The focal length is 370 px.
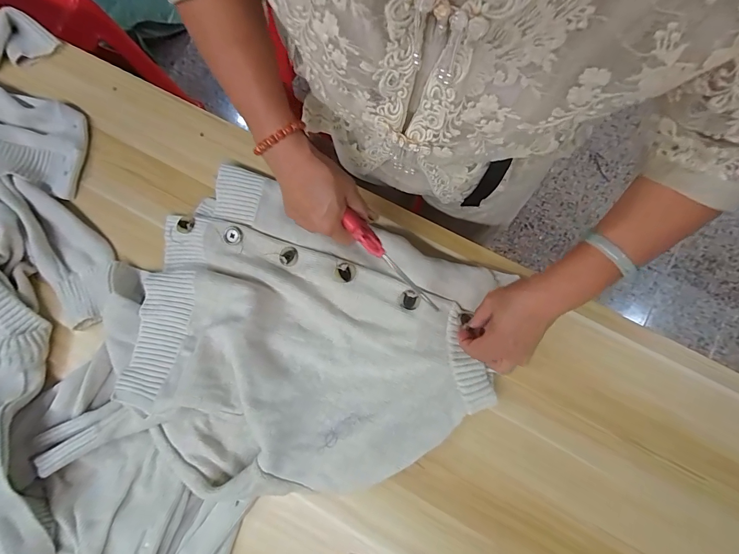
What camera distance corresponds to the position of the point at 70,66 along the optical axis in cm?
62.0

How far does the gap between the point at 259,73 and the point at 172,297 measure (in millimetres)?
308

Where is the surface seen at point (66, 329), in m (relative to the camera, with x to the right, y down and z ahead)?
(-0.437, 0.076, 0.531)

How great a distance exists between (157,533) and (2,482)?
17.0cm

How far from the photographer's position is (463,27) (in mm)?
207

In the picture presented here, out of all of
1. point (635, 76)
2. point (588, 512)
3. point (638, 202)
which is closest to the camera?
point (635, 76)

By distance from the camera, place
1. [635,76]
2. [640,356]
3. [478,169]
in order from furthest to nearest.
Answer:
1. [640,356]
2. [478,169]
3. [635,76]

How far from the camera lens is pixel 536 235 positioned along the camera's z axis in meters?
1.243

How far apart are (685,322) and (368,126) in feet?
4.366

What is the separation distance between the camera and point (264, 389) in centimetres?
43.7

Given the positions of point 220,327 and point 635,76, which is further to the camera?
point 220,327

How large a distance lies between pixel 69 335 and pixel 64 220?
171 millimetres

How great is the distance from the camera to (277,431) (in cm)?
43.2

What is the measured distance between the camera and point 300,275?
50.2 centimetres

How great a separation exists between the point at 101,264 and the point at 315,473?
0.421m

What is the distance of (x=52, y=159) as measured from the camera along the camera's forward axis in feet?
1.861

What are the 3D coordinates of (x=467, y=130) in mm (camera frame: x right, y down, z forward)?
(76, -114, 286)

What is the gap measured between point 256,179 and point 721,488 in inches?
28.21

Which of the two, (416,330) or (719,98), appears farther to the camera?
(416,330)

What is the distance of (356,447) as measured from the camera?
0.445 m

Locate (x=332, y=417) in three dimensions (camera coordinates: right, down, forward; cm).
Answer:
(-4.6, 17.7, 46.0)

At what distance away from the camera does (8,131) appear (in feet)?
1.861

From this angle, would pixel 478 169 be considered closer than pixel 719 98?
No
